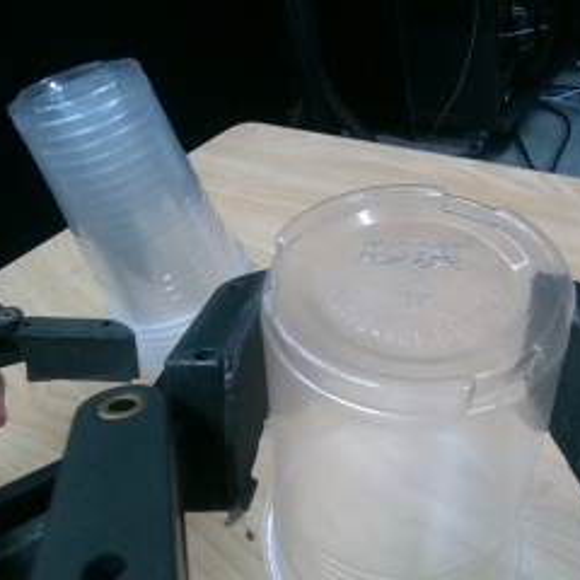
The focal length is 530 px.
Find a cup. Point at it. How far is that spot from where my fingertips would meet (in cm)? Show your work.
Where the fingertips would meet: pixel (390, 319), depth ≈ 11.2 cm
Cup: pixel (419, 291), depth ≈ 8.5 cm
Forward = object depth − fingertip depth = 8.5 − 11.2 = -2.7 cm
Right of the fingertips ≈ 0.3 cm
Down from the fingertips ≈ -0.6 cm
Distance = √(forward² + right² + down²) = √((-2.7)² + 0.3² + (-0.6)²) = 2.8 cm
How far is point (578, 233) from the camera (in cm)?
35.8
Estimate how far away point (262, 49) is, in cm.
147.9
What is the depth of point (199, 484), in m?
0.077
